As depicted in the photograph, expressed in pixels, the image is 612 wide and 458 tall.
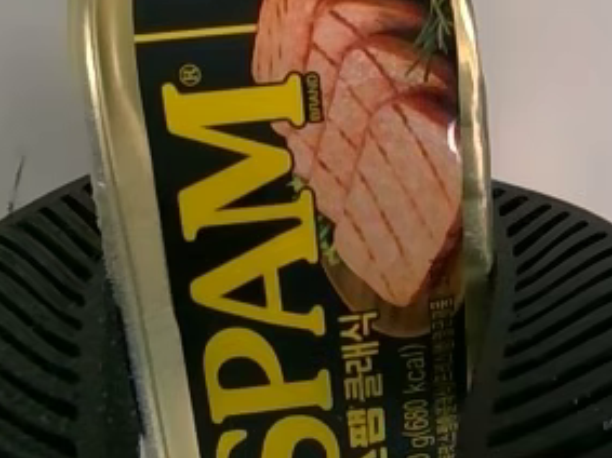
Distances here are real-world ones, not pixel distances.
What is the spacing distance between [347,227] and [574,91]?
3.93 inches

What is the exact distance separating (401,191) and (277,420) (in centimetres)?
3.4

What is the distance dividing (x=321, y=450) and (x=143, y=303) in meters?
0.031

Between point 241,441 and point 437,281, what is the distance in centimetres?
3.3

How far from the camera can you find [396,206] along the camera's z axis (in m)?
0.105

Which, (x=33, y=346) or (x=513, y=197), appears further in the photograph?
(x=513, y=197)

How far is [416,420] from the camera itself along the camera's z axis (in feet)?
0.373

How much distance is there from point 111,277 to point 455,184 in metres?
0.044

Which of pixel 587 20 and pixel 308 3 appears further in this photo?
pixel 587 20

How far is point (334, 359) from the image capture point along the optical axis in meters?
0.111

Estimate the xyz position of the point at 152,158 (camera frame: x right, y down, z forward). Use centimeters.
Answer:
(-1.8, -0.8, 10.2)

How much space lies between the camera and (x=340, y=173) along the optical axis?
10.4 cm

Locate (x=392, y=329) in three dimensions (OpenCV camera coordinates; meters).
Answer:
(0.011, 0.013, 0.110)

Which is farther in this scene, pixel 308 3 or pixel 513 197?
pixel 513 197

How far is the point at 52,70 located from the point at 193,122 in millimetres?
95

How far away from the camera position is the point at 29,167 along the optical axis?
192 mm

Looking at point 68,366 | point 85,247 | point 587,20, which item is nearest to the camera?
point 68,366

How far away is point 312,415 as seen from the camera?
0.370ft

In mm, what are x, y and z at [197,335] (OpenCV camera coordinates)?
(-13, 13, 109)

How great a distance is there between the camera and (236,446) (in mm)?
114

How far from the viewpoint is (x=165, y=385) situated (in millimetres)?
110

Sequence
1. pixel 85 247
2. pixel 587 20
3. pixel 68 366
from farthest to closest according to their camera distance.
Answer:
pixel 587 20 → pixel 85 247 → pixel 68 366

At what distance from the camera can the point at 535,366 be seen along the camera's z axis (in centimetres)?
9.1
